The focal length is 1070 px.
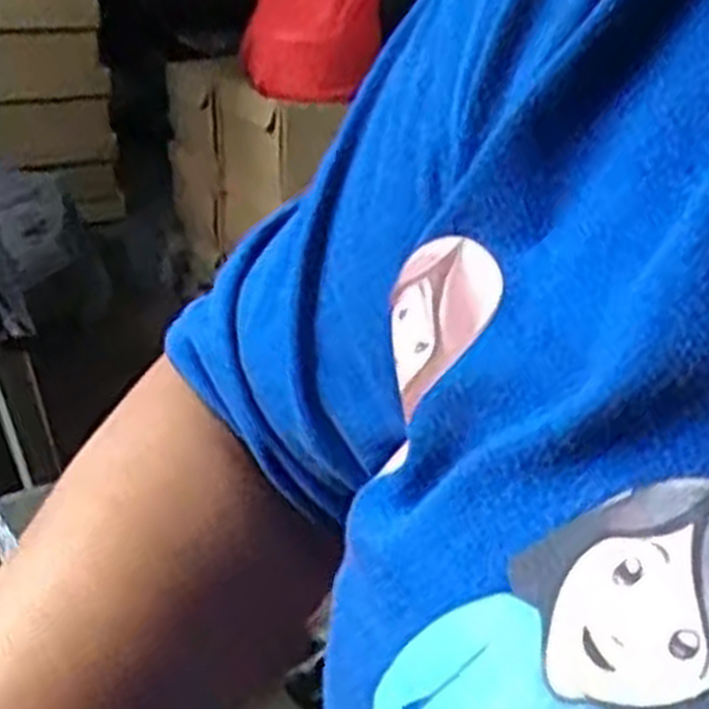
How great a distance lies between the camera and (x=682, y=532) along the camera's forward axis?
0.17m

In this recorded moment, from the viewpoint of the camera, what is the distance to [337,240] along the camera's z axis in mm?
289

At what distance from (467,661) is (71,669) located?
151 millimetres

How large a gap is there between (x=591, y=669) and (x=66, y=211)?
1770mm

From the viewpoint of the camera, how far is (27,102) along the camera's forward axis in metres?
1.89

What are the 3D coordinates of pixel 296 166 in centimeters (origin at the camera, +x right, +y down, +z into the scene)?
(-6.0, -19.6, 111.5)

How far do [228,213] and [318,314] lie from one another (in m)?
1.03

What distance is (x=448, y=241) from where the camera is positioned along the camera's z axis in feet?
0.78

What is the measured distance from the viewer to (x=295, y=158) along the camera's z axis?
1.11m

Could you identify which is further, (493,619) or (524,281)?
(524,281)

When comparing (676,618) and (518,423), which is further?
(518,423)

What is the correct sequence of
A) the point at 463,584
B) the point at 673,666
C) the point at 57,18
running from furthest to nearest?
the point at 57,18
the point at 463,584
the point at 673,666

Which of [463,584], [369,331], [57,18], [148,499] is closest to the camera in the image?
[463,584]

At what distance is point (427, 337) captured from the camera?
22.7 cm

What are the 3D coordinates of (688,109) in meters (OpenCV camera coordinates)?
(0.062, -0.045, 0.199)

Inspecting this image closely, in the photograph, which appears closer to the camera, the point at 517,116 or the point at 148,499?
the point at 517,116

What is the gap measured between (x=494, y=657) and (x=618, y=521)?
0.102 feet

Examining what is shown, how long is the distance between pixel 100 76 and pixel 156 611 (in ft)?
6.31

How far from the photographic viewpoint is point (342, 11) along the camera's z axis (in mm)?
1091

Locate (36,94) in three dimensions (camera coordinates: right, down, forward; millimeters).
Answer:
(-567, -464, 1914)

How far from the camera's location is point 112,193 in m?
2.11

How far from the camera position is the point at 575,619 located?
174mm
